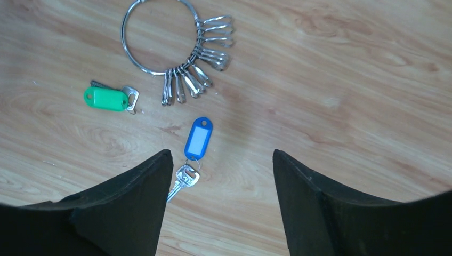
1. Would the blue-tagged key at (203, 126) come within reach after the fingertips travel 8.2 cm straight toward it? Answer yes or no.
No.
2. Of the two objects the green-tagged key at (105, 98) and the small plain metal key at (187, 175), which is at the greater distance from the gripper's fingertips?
The green-tagged key.
